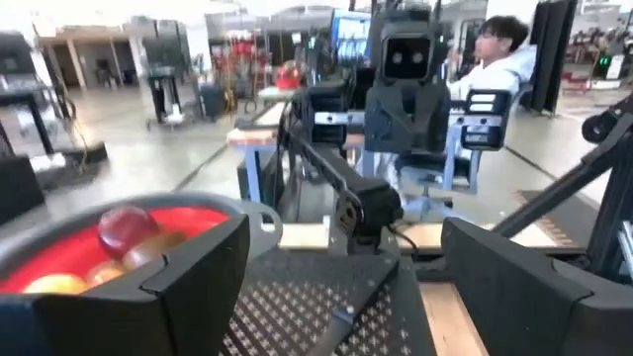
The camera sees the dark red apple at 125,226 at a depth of 26.7 centimeters.
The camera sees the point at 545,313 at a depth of 6.5 centimeters.
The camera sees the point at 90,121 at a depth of 510.8 centimeters.
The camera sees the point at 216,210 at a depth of 33.0 centimeters.
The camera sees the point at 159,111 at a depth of 514.8 centimeters.
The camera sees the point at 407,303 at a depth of 29.1 centimeters.
